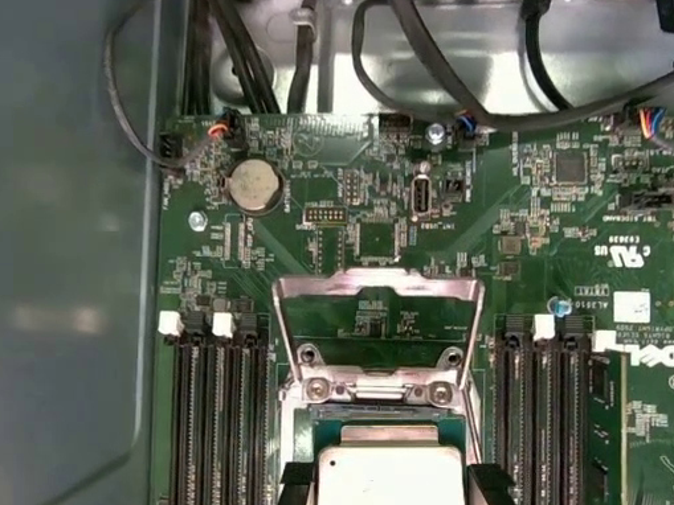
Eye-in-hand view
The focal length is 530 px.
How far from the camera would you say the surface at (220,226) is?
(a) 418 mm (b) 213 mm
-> b
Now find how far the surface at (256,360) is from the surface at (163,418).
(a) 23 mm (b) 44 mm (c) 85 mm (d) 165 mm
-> b
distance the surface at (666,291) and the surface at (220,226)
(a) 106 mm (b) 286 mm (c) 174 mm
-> c
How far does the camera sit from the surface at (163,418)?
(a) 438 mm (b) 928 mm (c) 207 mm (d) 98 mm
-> c
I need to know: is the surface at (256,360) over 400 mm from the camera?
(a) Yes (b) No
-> b
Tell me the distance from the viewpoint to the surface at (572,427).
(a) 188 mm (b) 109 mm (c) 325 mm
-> a
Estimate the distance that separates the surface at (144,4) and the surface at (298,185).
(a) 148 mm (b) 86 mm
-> b
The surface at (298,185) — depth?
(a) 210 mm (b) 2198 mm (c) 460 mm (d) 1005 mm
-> a
